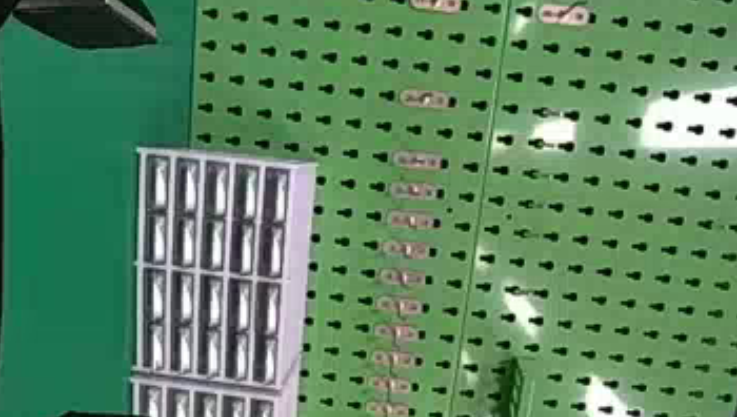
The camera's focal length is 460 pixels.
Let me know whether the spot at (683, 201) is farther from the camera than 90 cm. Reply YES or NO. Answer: NO
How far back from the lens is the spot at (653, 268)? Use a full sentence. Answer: The z-distance from the camera to the spot at (653, 268) is 74 cm.
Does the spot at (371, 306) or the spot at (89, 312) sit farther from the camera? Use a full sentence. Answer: When the spot at (371, 306) and the spot at (89, 312) are compared by camera distance, the farther is the spot at (371, 306).
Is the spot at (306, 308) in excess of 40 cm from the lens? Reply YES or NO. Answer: YES
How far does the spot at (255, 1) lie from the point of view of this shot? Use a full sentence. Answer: The spot at (255, 1) sits 74 cm from the camera.
